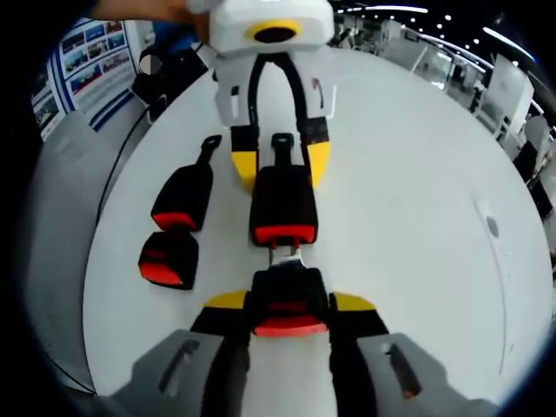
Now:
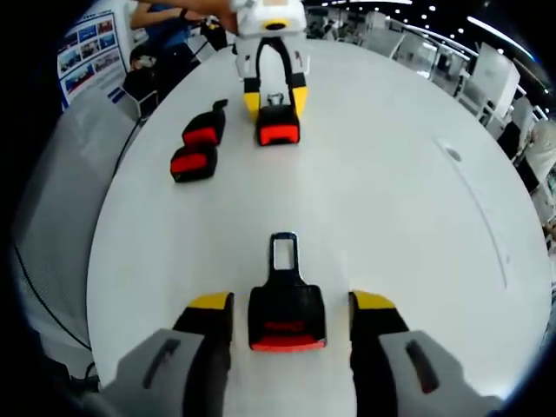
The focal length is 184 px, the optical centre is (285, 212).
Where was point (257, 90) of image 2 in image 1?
[253, 146]
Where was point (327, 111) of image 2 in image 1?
[355, 169]
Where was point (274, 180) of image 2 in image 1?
hidden
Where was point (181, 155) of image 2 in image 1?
[149, 256]
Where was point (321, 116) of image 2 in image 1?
[347, 181]
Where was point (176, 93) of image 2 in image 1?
[172, 111]
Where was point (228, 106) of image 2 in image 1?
[221, 149]
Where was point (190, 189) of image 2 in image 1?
[168, 295]
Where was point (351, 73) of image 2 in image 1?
[379, 96]
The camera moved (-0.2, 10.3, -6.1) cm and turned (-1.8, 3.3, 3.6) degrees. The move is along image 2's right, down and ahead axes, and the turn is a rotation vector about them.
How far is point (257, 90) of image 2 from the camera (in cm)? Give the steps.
Match in image 1: (253, 146)
Lens distortion: too large to triangulate
Depth ≈ 20.3 cm
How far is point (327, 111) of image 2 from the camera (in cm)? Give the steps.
Match in image 1: (355, 169)
Lens distortion: too large to triangulate
Depth ≈ 26.0 cm
